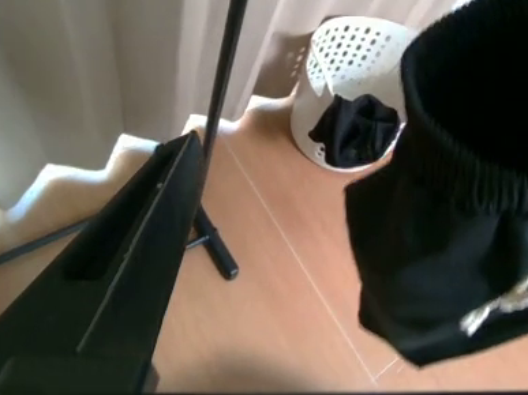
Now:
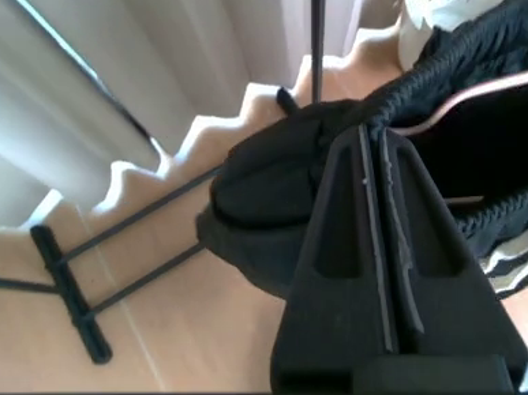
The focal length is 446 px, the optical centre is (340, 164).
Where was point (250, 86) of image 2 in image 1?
[122, 137]
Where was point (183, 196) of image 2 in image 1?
[8, 264]
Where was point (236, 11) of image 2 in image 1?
[123, 47]
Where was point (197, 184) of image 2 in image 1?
[32, 249]
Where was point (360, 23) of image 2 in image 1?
[255, 89]
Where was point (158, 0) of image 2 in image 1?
[29, 8]
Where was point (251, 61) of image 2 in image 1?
[130, 111]
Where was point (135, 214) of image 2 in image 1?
out of view
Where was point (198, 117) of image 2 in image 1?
[49, 166]
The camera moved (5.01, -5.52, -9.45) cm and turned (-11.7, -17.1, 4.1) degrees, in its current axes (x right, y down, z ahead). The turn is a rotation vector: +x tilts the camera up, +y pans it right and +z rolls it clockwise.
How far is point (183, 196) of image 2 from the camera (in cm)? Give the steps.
Match in image 1: (8, 264)
Lens distortion: small
Without the rotation = (8, 264) rotated by (11.7, 17.1, -4.1) degrees = (190, 178)
Parallax in y = 178 - 196 = -18 px
Pixels from centre = 178 - 164 = 14 px
Depth = (focal length * move down - pixels from centre * move ahead) / parallax = (446 * (-5.52) - 14 * (-9.45)) / (-18) = (-2461.92 - (-132.3)) / (-18) = -2329.62 / (-18) = 129.4 cm
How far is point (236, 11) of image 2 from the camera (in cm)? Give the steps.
Match in image 1: (123, 47)
Lens distortion: small
Without the rotation = (123, 47) rotated by (11.7, 17.1, -4.1) degrees = (251, -29)
Parallax in y = -29 - 11 = -40 px
Pixels from centre = -29 - 164 = -193 px
Depth = (focal length * move down - pixels from centre * move ahead) / parallax = (446 * (-5.52) - (-193) * (-9.45)) / (-40) = (-2461.92 - 1823.85) / (-40) = -4285.77 / (-40) = 107.1 cm
